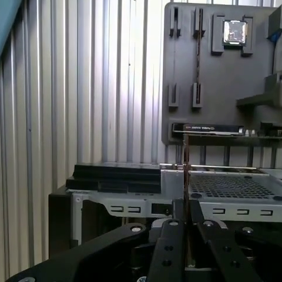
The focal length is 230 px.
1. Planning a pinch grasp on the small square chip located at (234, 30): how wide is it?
I'd say 34 mm.
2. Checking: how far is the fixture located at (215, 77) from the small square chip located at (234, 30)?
~71 mm
